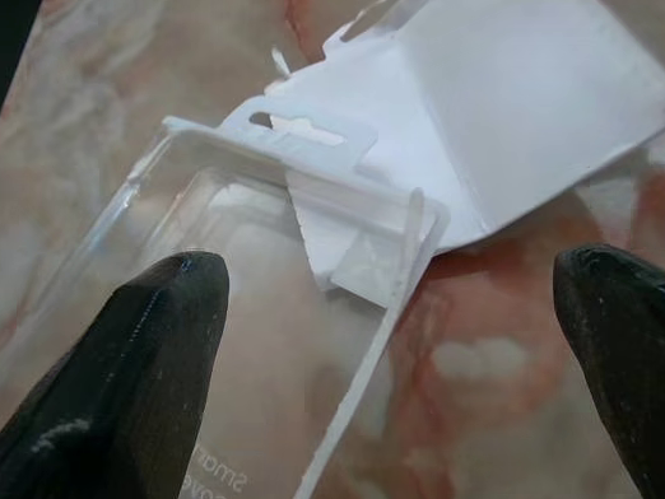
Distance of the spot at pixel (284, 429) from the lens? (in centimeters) 14 cm.
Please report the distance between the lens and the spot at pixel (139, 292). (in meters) 0.08 m.
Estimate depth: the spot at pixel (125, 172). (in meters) 0.21 m.
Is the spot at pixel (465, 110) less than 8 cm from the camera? No.
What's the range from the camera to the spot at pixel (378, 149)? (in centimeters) 16 cm.
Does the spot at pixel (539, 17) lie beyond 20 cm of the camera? No.
